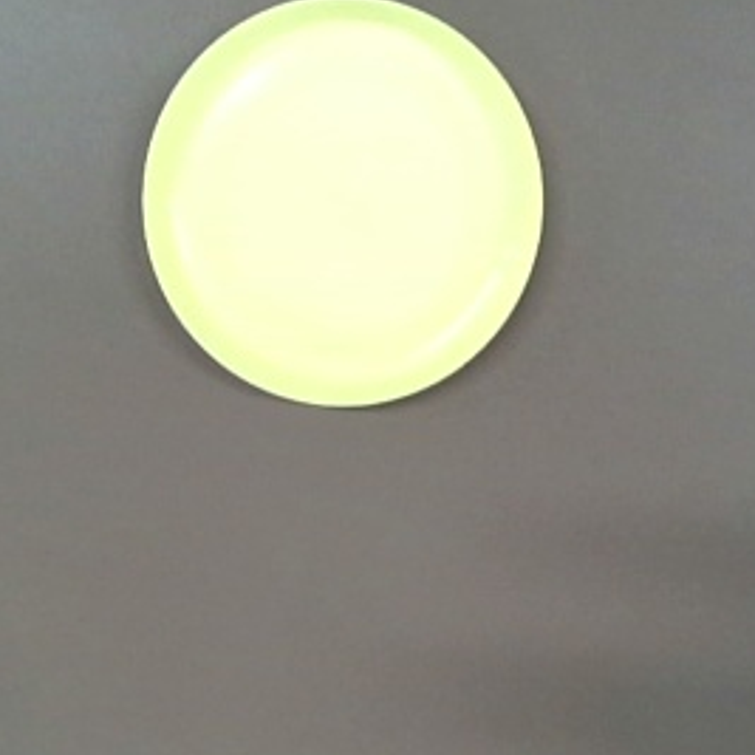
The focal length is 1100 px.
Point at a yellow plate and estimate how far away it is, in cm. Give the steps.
Position in the image: (343, 168)
Edge pixels: (145, 200), (541, 200)
Size in the image = 541 − 145 = 396 px
Real size ≈ 18.4 cm
Depth = focal length × real size / size in the image = 1100 × 18.4 / 396 = 51.1 cm
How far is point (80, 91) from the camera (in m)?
0.51
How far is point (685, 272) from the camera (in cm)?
52.4
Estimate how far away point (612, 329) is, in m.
0.53
